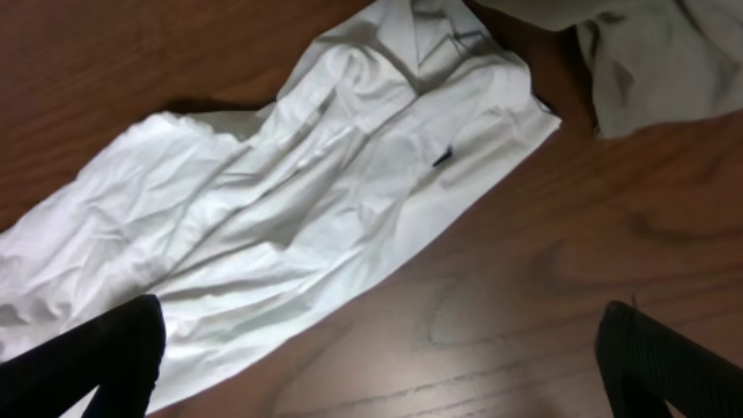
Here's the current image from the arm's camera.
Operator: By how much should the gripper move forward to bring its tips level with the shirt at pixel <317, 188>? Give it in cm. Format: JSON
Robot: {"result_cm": 20.9}
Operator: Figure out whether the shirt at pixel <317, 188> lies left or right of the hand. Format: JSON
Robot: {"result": "left"}
